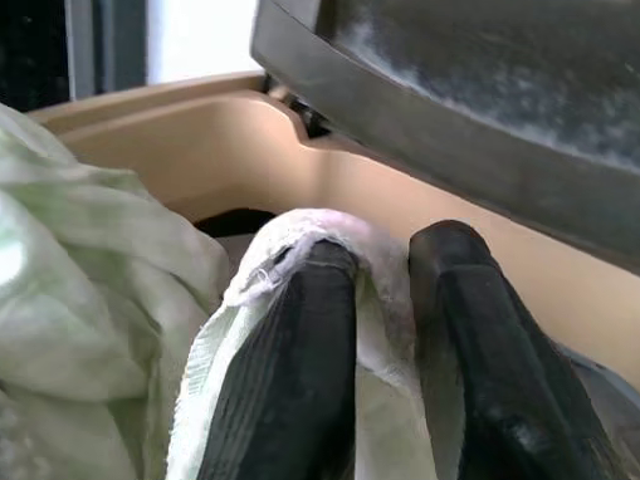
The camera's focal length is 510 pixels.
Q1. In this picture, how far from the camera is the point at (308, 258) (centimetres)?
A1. 8.0 centimetres.

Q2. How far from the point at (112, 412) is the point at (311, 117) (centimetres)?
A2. 25.4 centimetres.

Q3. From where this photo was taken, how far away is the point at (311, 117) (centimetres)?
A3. 37.5 centimetres.

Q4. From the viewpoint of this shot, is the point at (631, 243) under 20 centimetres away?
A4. No.

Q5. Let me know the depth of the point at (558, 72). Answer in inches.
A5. 10.8 inches.

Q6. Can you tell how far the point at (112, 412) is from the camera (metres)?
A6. 0.178 metres.

